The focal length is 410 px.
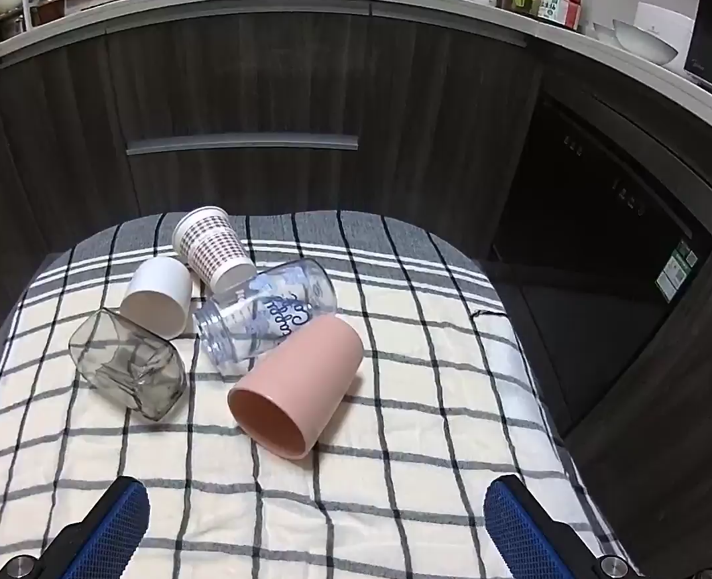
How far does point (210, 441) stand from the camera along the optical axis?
0.306 meters

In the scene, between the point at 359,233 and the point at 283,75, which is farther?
the point at 283,75

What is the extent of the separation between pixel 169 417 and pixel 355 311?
0.719ft

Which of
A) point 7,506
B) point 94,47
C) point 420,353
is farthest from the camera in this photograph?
point 94,47

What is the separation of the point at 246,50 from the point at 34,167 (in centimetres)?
70.4

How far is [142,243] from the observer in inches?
19.75

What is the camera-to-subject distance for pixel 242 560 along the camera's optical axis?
0.234m

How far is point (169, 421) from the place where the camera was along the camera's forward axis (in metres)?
0.314

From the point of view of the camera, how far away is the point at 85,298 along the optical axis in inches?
16.30

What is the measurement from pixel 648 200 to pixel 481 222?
0.645 metres

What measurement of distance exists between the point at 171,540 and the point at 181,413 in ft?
0.382

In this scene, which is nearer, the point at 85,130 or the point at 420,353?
the point at 420,353

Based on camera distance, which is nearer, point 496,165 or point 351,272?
point 351,272

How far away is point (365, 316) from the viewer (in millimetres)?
435

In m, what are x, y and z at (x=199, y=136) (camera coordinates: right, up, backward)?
(-0.378, 0.402, -0.932)

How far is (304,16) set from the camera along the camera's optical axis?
2.484 feet

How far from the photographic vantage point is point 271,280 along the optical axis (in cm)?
35.8

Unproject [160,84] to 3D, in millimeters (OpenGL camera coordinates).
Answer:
(-448, 520, -820)

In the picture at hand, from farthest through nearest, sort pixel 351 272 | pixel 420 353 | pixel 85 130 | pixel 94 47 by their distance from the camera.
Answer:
pixel 85 130 → pixel 94 47 → pixel 351 272 → pixel 420 353

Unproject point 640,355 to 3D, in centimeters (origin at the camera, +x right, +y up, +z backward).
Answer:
(45.2, -8.0, -52.6)

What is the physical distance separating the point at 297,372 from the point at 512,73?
92.9 centimetres

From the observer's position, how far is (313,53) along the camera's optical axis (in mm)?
821

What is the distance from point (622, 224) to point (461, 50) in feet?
1.756
